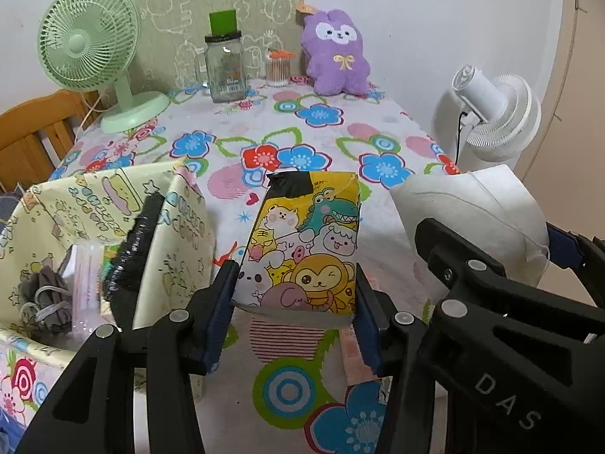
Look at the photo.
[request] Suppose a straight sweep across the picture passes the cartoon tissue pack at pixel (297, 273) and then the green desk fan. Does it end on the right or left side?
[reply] left
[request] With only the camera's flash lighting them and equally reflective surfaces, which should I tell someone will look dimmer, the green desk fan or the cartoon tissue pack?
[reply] the green desk fan
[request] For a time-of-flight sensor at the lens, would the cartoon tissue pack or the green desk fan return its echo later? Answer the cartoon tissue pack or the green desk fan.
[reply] the green desk fan
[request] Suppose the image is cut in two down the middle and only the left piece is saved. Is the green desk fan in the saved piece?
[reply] yes
